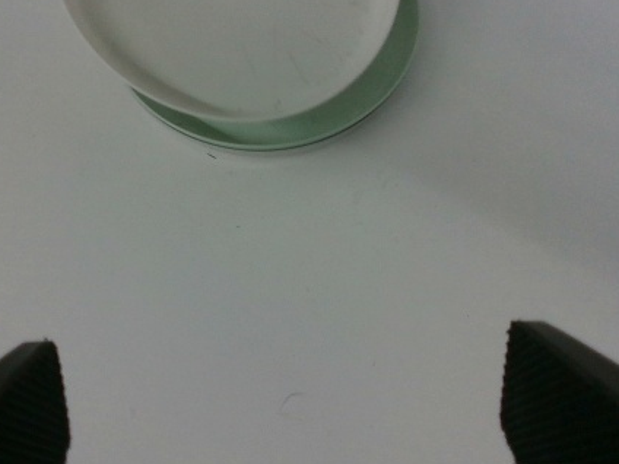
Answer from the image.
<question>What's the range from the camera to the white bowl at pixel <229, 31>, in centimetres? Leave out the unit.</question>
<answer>41</answer>
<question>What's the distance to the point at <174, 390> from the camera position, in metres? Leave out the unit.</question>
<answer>0.32</answer>
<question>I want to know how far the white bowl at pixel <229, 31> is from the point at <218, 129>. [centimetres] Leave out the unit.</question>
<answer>7</answer>
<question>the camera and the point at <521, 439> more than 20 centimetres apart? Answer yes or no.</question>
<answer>no</answer>
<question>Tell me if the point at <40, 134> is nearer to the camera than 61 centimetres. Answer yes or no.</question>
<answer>yes</answer>
